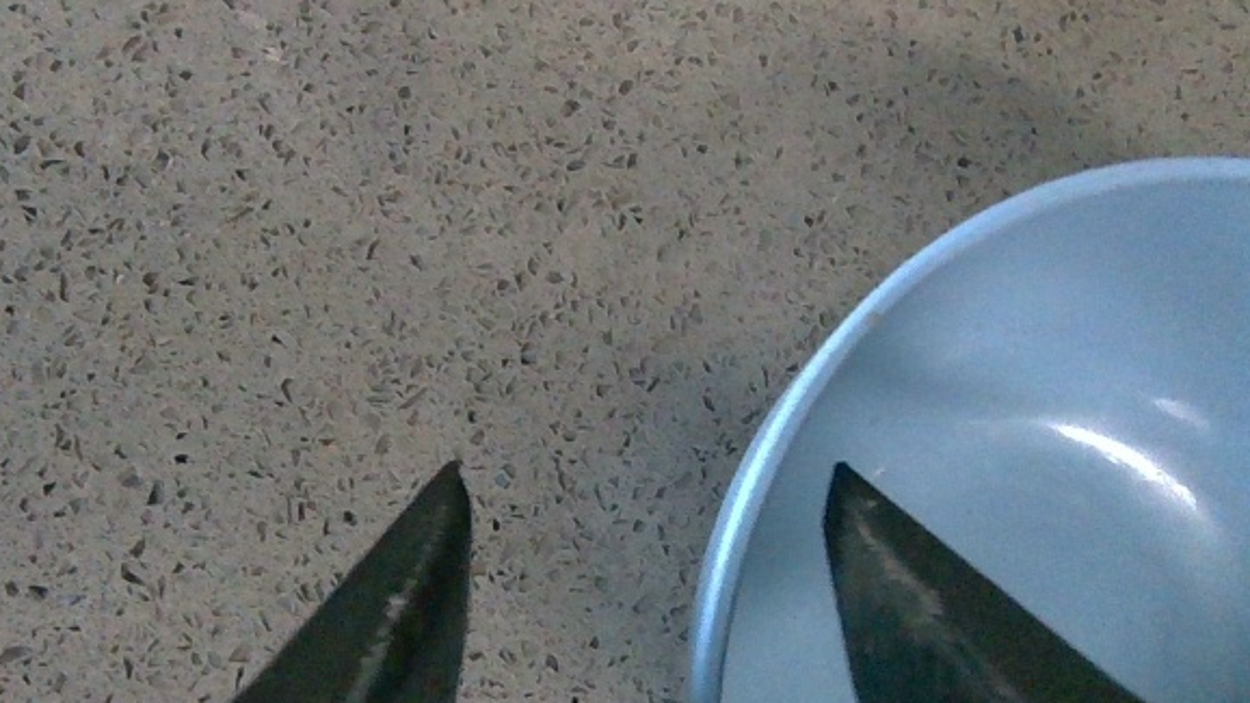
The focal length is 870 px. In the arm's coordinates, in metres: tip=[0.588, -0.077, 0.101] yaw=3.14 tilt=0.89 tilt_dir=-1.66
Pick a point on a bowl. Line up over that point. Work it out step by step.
Bowl: at (1036, 407)
Spot straight below the gripper: (577, 533)
Gap right in the picture ≈ 0.071 m
Gap up in the picture ≈ 0.019 m
Picture right, in the arm's axes = (cos(yaw), sin(yaw)) = (cos(3.14), sin(3.14)) = (-1.000, 0.002)
Picture up, in the arm's axes = (-sin(yaw), cos(yaw)) = (-0.002, -1.000)
Move = gap right × picture right + gap up × picture up = 0.071 × (-1.000, 0.002) + 0.019 × (-0.002, -1.000) = (-0.071, -0.019) m
Target = tip + move = (0.588, -0.077) + (-0.071, -0.019) = (0.517, -0.096) m
Length of the move = √((-0.071)² + (-0.019)²) = 0.073 m
Already lined up (within 0.02 m)? 0.073 ≥ 0.02, so no
